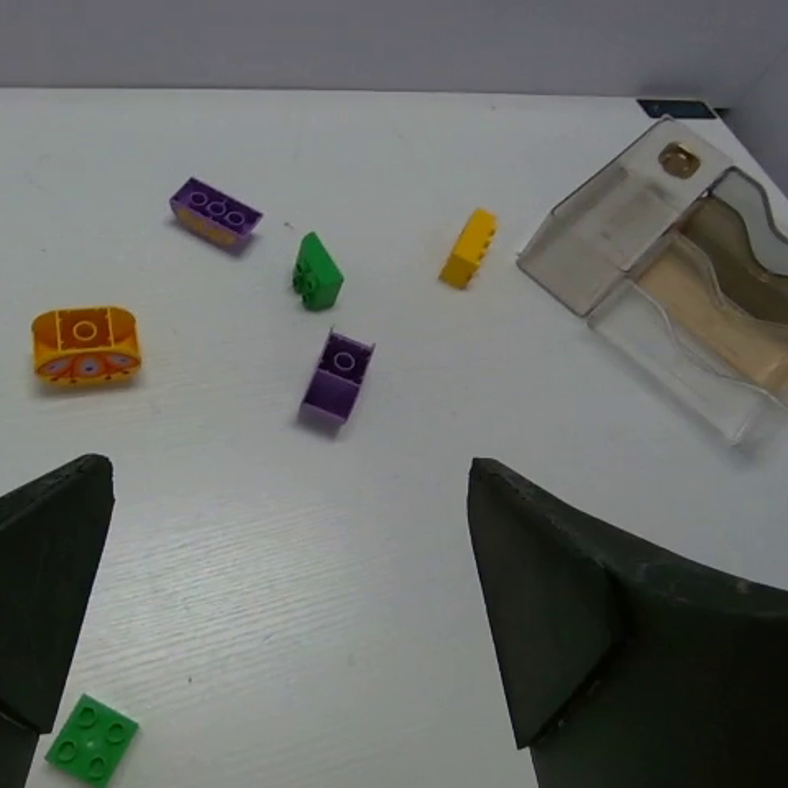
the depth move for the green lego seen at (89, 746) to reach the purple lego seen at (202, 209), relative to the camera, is farther
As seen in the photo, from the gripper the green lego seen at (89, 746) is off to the left.
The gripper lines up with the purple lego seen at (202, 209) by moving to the left.
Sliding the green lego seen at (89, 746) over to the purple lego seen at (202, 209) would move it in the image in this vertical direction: up.
